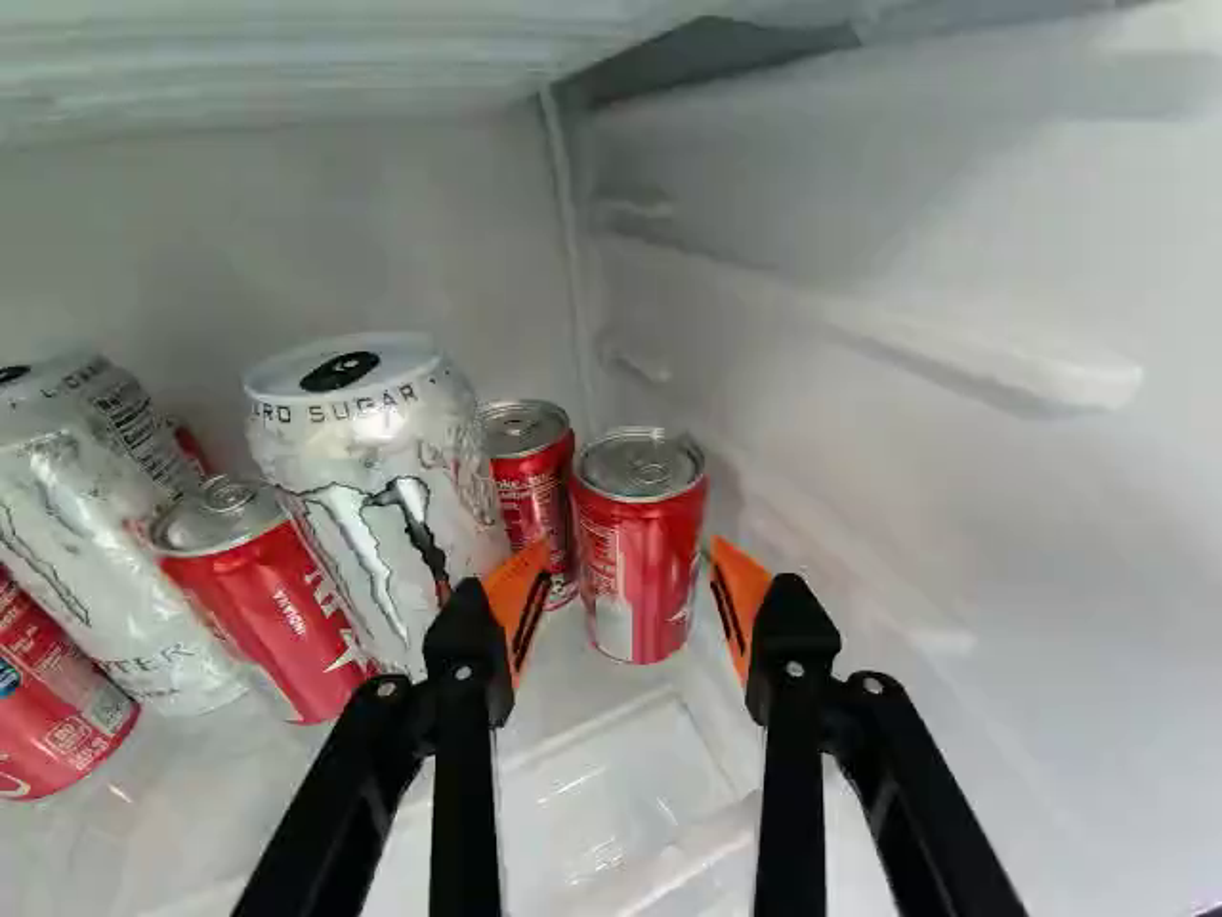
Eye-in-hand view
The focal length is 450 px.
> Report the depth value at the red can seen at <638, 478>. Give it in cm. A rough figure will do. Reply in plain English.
18 cm.
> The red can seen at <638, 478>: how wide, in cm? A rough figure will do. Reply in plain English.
About 5 cm.
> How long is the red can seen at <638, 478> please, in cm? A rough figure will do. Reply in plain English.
It's 11 cm long.
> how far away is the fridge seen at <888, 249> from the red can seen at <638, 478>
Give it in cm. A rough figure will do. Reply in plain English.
11 cm
